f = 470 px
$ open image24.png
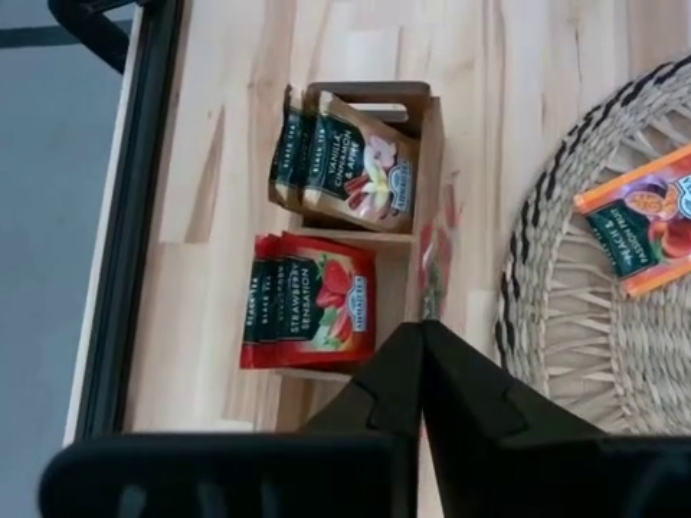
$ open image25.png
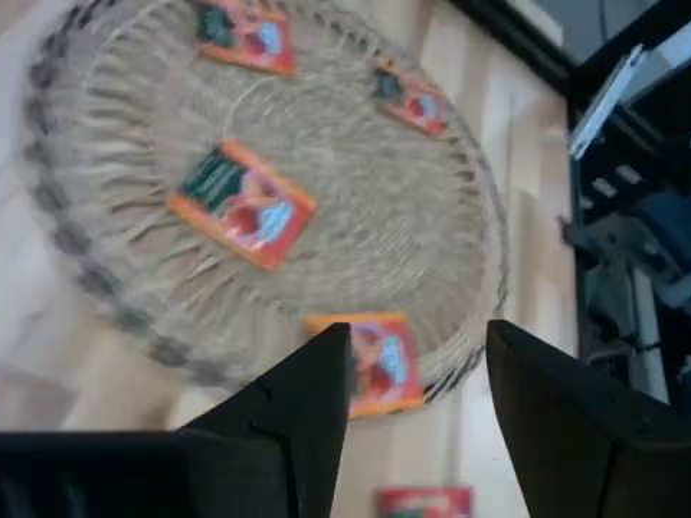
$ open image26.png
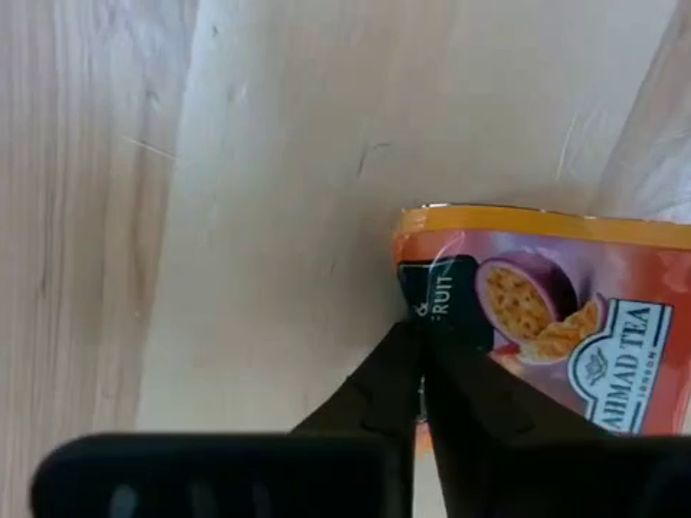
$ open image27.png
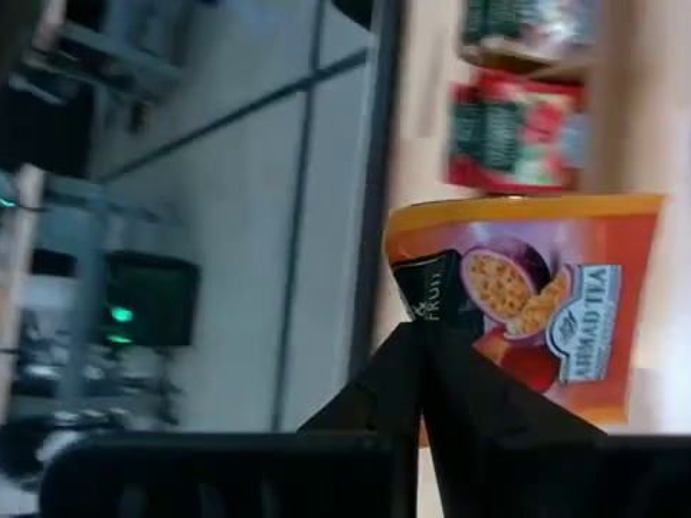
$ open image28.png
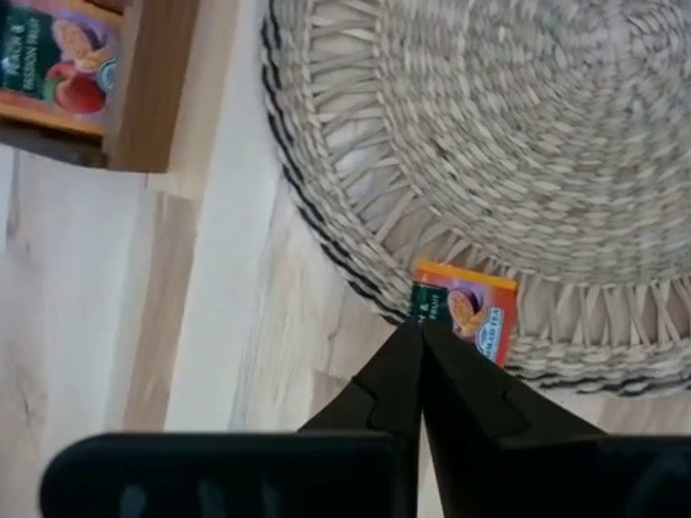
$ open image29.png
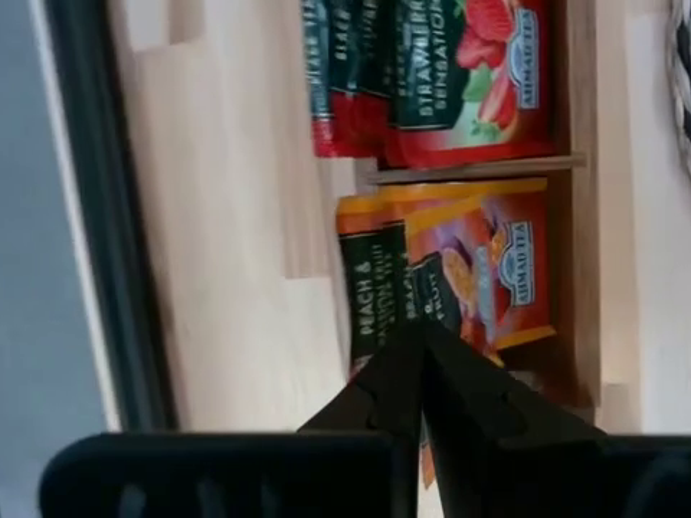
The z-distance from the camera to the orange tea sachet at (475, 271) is 15.2 cm.
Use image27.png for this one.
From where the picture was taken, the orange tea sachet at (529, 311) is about 10.4 cm away.
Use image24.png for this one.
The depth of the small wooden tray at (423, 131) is 26.1 cm.
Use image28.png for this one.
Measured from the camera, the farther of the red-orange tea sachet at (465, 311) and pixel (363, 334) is pixel (363, 334).
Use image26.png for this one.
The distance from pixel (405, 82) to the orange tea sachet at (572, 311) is 6.0 cm.
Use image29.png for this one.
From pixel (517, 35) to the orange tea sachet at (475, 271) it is 7.6 cm.
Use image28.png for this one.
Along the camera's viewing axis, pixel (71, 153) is 23.9 cm out.
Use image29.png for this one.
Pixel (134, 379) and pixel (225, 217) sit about 9.7 cm from each other.
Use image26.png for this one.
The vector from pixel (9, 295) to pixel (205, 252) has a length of 3.6 cm.
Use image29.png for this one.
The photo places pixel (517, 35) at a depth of 14.4 cm.
